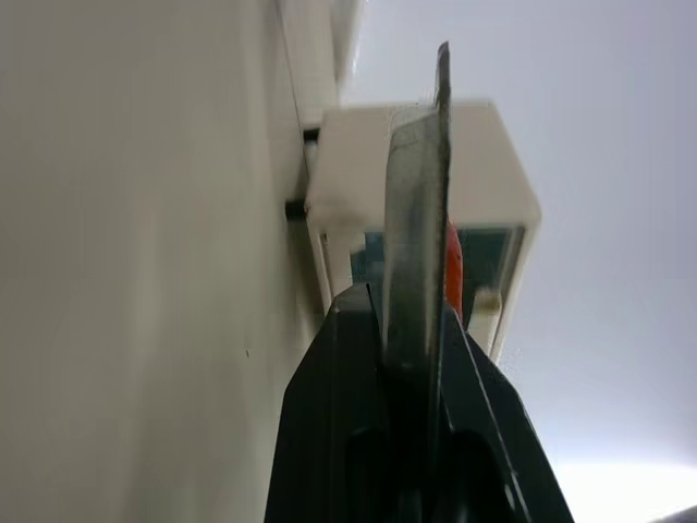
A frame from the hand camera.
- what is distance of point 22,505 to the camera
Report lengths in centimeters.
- ~7.9 centimeters
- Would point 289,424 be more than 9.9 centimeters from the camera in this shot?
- No
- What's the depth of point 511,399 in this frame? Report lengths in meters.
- ~0.063 meters
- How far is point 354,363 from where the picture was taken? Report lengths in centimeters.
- ~6.4 centimeters
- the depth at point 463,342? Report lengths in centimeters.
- ~6.8 centimeters
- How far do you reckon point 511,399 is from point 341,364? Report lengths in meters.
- ~0.026 meters
